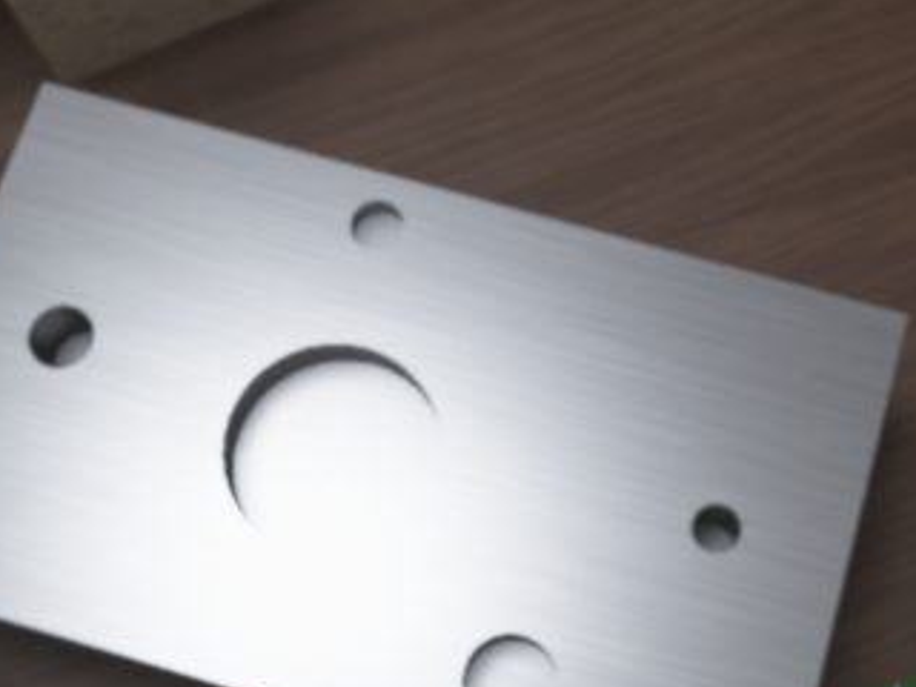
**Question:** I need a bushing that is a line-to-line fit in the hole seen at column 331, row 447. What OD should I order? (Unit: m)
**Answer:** 0.048

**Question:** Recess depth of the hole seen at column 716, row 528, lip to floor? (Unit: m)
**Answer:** 0.021

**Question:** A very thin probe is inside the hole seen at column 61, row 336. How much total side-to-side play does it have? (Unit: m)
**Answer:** 0.015

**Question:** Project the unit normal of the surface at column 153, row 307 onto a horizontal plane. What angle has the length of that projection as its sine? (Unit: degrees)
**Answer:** 0

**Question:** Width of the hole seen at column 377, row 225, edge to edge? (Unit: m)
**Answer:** 0.012

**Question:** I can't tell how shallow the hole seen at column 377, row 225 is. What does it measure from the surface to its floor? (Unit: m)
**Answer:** 0.008

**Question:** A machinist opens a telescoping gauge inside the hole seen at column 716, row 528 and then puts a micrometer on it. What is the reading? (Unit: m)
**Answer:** 0.011

